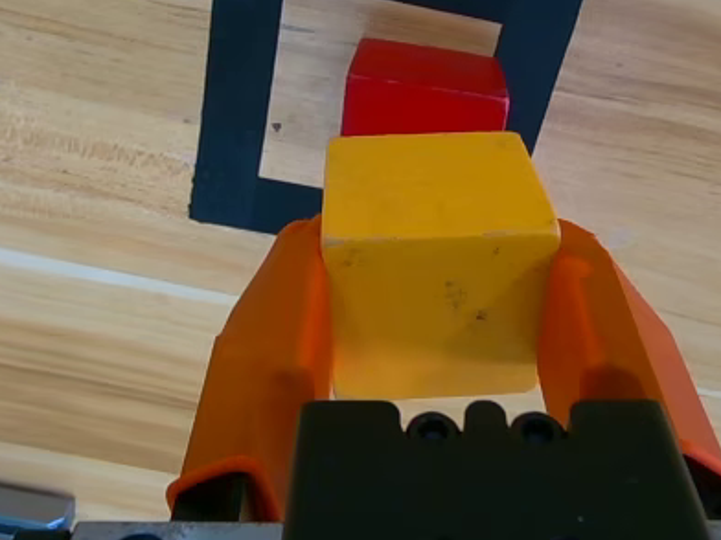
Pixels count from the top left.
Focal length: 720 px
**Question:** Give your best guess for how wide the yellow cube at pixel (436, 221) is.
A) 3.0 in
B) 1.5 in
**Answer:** B

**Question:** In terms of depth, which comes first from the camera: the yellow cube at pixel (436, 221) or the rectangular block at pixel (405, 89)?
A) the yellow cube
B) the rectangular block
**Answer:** A

